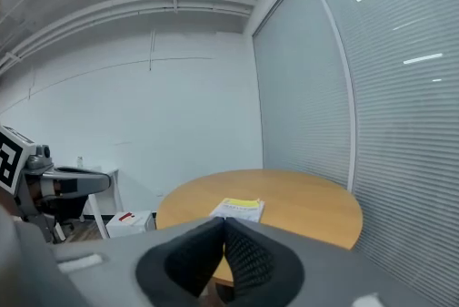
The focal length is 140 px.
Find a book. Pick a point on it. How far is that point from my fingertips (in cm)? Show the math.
Where the fingertips would meet: pixel (216, 213), depth: about 10.7 cm
Book: pixel (239, 208), depth: about 53.0 cm
Ahead = object depth - fingertip depth = 53.0 - 10.7 = 42.3 cm
Right of the fingertips: about 6.5 cm
Down from the fingertips: about 19.0 cm
Distance = sqrt(ahead^2 + right^2 + down^2) = sqrt(42.3^2 + 6.5^2 + 19.0^2) = 46.8 cm
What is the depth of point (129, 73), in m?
1.549
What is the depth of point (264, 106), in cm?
157.9
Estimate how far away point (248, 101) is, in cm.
190.0
